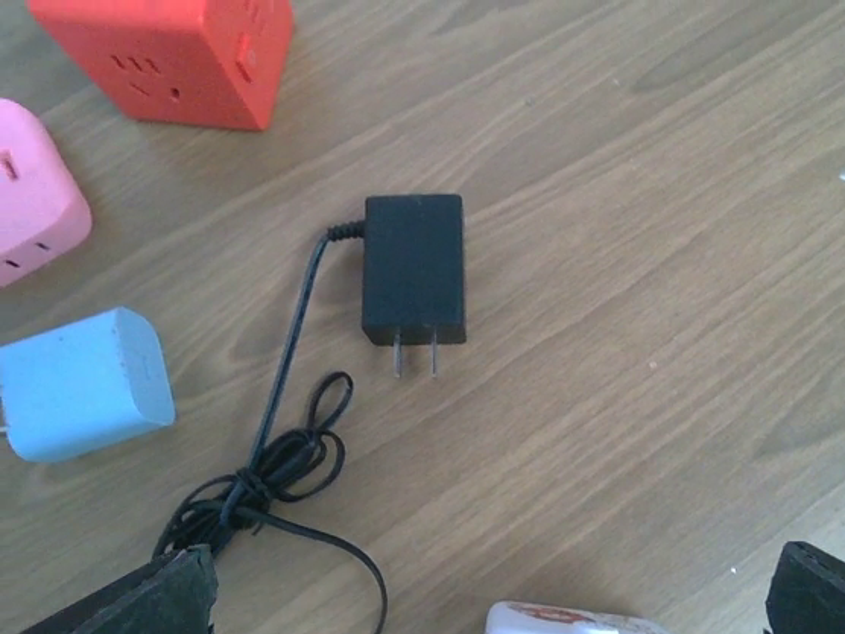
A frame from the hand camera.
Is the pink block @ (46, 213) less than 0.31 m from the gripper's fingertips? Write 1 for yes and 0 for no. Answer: 1
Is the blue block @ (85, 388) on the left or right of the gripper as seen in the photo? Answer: I'm going with left.
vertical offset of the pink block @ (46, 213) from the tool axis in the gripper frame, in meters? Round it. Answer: Go 0.03 m up.
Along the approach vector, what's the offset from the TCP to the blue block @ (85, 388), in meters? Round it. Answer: The blue block @ (85, 388) is 0.10 m ahead.
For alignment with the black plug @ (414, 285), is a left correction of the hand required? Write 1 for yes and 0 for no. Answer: 1
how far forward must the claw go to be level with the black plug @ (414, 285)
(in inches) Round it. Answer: 5 in or so.
